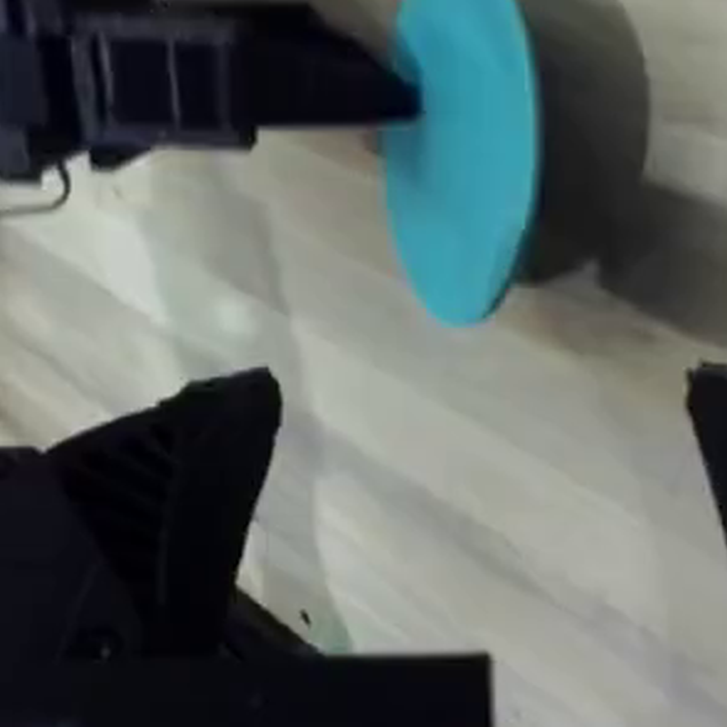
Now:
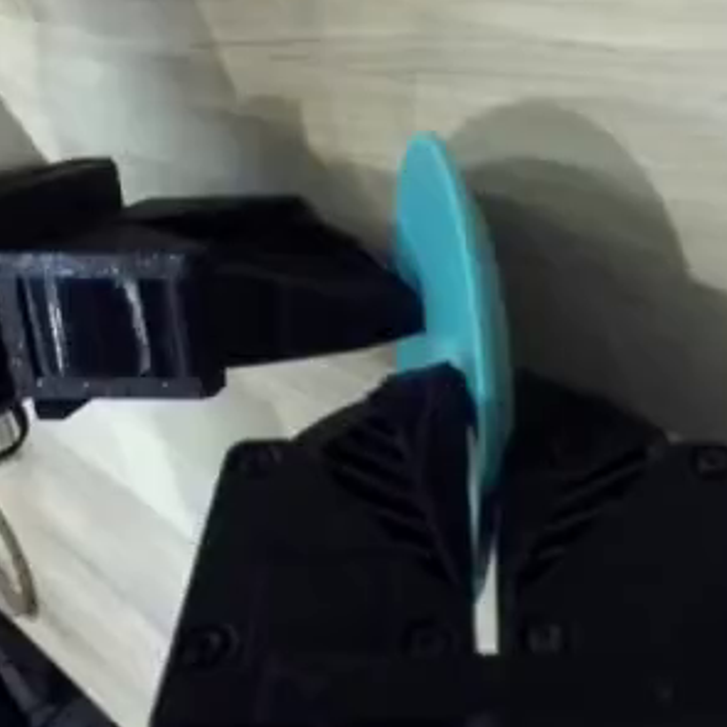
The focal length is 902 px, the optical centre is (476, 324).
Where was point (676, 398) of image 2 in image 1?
[610, 181]
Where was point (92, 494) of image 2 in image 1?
[66, 294]
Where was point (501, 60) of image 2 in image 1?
out of view
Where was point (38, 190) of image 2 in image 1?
out of view
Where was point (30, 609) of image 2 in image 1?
out of view
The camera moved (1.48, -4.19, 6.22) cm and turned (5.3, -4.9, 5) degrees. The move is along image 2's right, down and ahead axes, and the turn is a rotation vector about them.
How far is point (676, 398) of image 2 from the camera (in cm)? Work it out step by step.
In image 1: (610, 181)
Lens distortion: small
With the camera's turn undone = (610, 181) rotated by (-5.3, 4.9, -5) degrees = (679, 249)
Disparity in y = 249 − 398 = -149 px
Pixels from centre = 249 − 324 = -75 px
Depth = (focal length × move down − pixels from centre × move ahead) ÷ disparity = (902 × (-4.19) − (-75) × 6.22) ÷ (-149) = (-3779.38 − (-466.5)) ÷ (-149) = -3312.88 ÷ (-149) = 22.2 cm
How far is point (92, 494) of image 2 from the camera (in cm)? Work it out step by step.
In image 1: (66, 294)
Lens distortion: small
With the camera's turn undone = (66, 294) rotated by (-5.3, 4.9, -5) degrees = (157, 409)
Disparity in y = 409 − 494 = -85 px
Pixels from centre = 409 − 324 = 85 px
Depth = (focal length × move down − pixels from centre × move ahead) ÷ disparity = (902 × (-4.19) − 85 × 6.22) ÷ (-85) = (-3779.38 − 528.7) ÷ (-85) = -4308.08 ÷ (-85) = 50.7 cm
